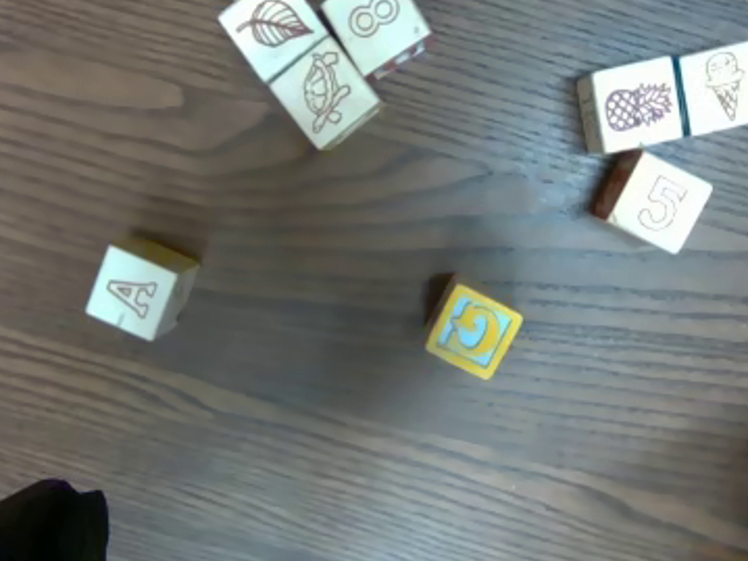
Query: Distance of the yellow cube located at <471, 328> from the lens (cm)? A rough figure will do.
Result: 27 centimeters.
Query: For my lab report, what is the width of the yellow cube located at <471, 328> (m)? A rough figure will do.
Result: 0.03 meters.
